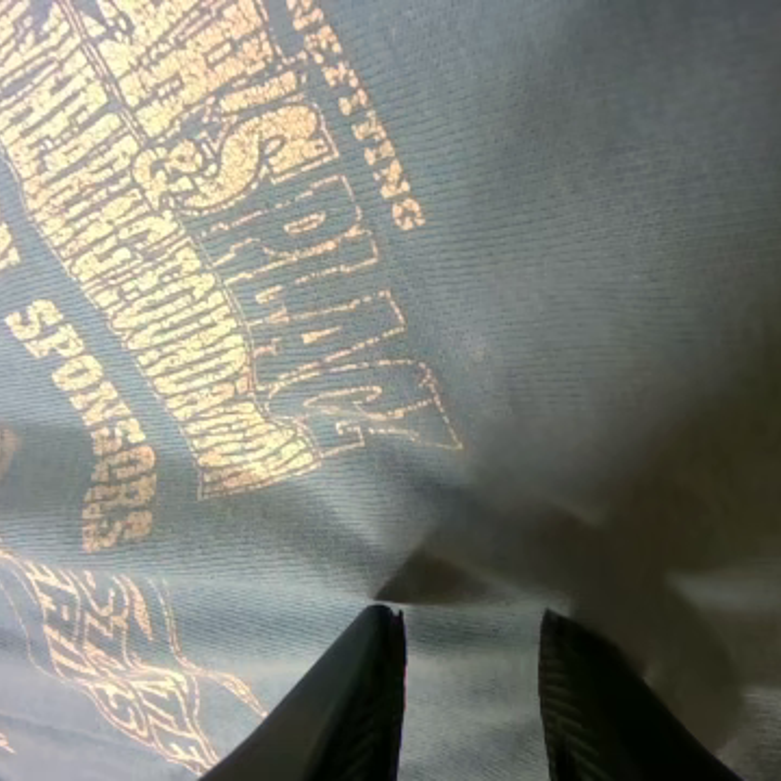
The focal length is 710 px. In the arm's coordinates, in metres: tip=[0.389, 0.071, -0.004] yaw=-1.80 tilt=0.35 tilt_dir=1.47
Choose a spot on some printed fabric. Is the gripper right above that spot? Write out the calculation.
Printed fabric: at (218, 326)
Going straight down, the gripper lands at: (473, 638)
Error right in the picture ≈ -0.035 m
Error up in the picture ≈ 0.040 m
Picture right, in the arm's axes = (cos(yaw), sin(yaw)) = (cos(-1.80), sin(-1.80)) = (-0.227, -0.974)
Picture up, in the arm's axes = (-sin(yaw), cos(yaw)) = (0.974, -0.227)
Move = error right × picture right + error up × picture up = -0.035 × (-0.227, -0.974) + 0.040 × (0.974, -0.227) = (0.047, 0.025) m
New position = tip + move = (0.389, 0.071) + (0.047, 0.025) = (0.436, 0.096) m
Length of the move = √(0.047² + 0.025²) = 0.053 m
Lined up (within 0.02 m)? 0.053 ≥ 0.02, so no
